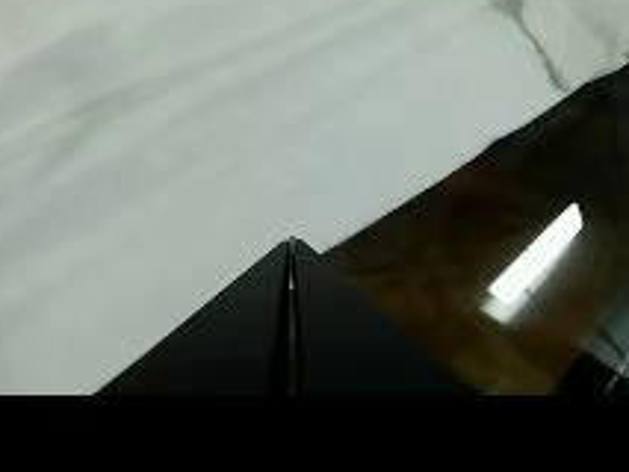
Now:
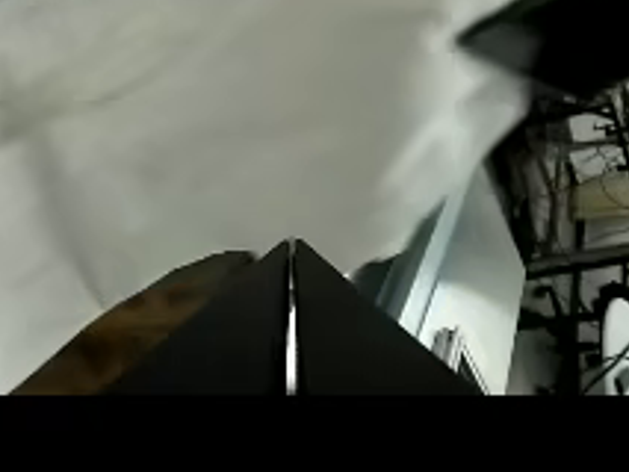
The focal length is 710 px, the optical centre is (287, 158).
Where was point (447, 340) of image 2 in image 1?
out of view
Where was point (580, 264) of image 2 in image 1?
out of view
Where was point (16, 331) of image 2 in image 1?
[414, 161]
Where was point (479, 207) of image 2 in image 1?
out of view
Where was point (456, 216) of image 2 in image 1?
out of view
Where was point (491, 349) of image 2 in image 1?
out of view
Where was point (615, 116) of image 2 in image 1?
out of view
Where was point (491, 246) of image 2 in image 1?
out of view
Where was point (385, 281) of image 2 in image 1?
out of view
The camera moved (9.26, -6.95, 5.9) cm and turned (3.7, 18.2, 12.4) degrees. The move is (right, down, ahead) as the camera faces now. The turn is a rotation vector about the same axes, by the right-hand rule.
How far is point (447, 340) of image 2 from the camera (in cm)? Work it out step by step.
Same point in image 1: out of view, so can't triangulate
Estimated depth ≈ 87.4 cm
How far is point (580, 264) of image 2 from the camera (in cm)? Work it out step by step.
Same point in image 1: out of view, so can't triangulate
Estimated depth ≈ 306.1 cm
